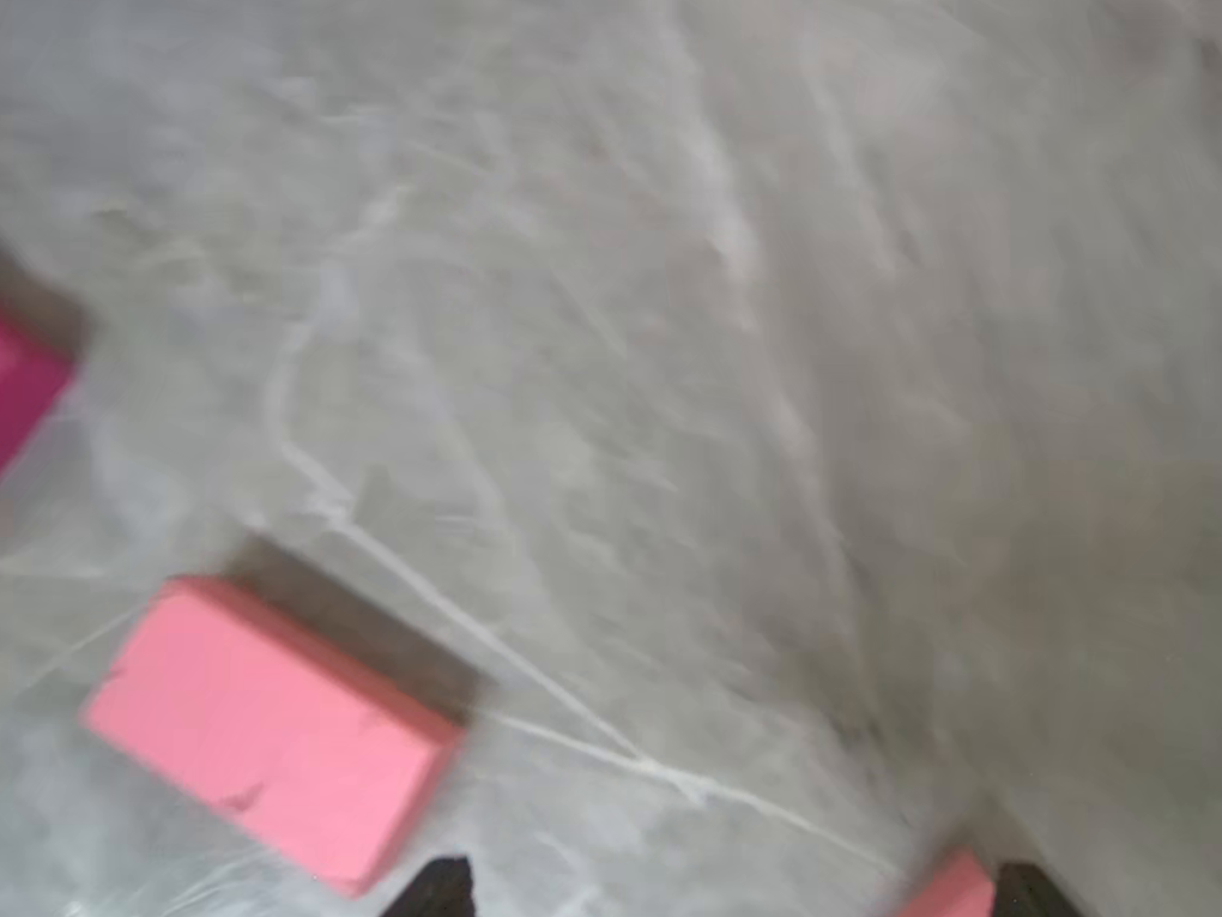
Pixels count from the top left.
Input: length the pink block at <234, 703> please
I need it in centimeters. Digits only.
Output: 6.2
